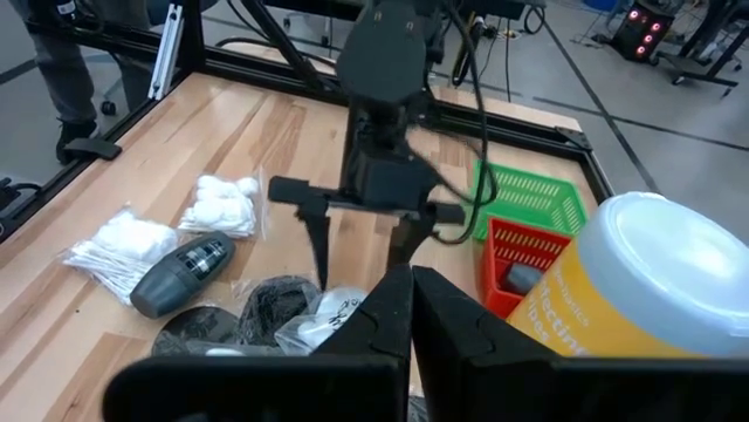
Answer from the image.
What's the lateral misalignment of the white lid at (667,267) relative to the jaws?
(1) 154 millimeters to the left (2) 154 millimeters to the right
(2) 154 millimeters to the right
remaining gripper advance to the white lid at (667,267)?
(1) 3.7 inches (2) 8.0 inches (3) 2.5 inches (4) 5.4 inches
(1) 3.7 inches
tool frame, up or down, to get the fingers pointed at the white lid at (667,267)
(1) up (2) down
(2) down
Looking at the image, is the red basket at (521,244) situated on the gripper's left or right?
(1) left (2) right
(2) right
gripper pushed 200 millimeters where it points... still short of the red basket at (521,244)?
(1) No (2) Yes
(2) Yes
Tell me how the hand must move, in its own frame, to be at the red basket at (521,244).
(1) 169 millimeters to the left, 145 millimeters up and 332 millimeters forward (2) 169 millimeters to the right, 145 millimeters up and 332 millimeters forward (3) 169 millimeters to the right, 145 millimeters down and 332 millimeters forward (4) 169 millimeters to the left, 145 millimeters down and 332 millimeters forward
(3) 169 millimeters to the right, 145 millimeters down and 332 millimeters forward
